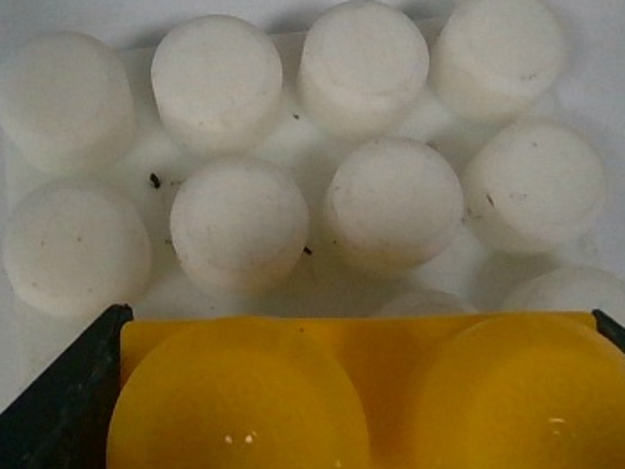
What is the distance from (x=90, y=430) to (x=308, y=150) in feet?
0.310

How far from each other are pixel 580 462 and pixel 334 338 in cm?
3.2

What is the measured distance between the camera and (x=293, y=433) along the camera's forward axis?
68 millimetres

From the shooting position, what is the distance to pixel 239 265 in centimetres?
13.3

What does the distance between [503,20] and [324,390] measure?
11.2cm

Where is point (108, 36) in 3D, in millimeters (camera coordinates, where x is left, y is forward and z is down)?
(49, 169, -48)

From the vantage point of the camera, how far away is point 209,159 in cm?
15.2

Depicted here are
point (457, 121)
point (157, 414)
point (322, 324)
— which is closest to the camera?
point (157, 414)

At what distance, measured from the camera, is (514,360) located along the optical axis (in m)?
0.074

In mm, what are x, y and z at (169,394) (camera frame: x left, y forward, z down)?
(14, 70, 16)

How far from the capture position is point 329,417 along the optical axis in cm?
7.0

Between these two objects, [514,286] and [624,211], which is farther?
[624,211]

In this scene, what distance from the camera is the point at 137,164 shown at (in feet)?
0.496

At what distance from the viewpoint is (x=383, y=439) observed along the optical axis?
85mm

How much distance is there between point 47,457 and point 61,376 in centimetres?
1.3

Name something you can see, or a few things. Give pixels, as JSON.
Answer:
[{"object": "yellow block", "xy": [378, 453]}]

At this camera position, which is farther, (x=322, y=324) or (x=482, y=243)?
(x=482, y=243)

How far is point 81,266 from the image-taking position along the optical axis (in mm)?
129
